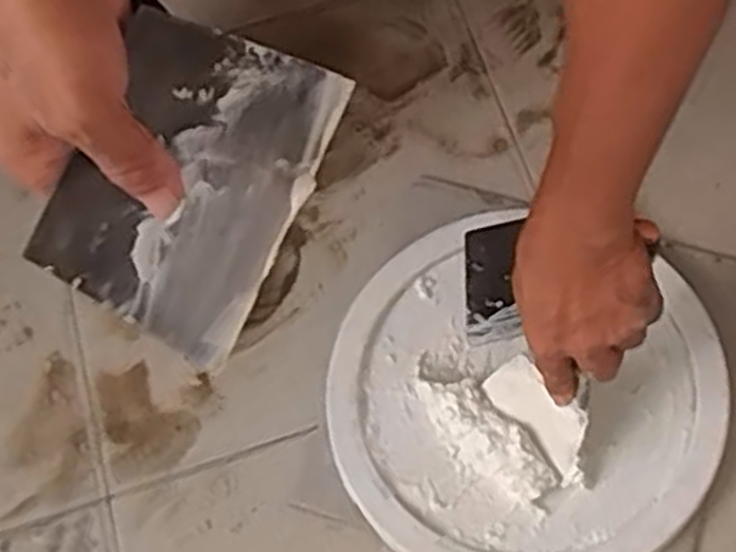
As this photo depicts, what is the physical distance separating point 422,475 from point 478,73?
15.50 inches

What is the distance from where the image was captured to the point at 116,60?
1.230 feet

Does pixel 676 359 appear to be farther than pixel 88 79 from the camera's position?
Yes

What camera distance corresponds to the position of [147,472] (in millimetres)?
760

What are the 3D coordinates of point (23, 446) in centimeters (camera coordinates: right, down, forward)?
(-27.4, 13.9, 78.7)

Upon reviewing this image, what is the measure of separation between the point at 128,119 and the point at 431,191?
0.47 meters

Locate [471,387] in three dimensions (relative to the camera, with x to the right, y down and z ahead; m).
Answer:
(0.080, 0.086, 0.700)

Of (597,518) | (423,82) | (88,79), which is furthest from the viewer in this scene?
(423,82)

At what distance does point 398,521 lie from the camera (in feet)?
2.25

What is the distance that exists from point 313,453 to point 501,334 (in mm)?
177

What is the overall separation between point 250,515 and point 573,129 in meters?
0.42

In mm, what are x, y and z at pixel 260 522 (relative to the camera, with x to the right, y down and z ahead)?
(-82, 192, 728)

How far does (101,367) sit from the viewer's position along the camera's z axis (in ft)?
2.65

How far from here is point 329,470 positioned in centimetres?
73.3

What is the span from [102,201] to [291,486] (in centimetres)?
38.0

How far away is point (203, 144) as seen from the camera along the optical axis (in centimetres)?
42.2

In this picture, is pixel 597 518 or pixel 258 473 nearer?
pixel 597 518

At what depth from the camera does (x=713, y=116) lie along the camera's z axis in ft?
2.67

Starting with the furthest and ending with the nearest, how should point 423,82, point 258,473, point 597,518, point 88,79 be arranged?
point 423,82 → point 258,473 → point 597,518 → point 88,79

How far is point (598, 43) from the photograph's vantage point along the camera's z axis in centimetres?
41.5

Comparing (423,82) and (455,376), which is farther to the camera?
(423,82)

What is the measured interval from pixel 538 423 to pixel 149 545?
0.32 metres

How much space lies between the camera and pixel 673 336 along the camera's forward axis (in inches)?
28.06
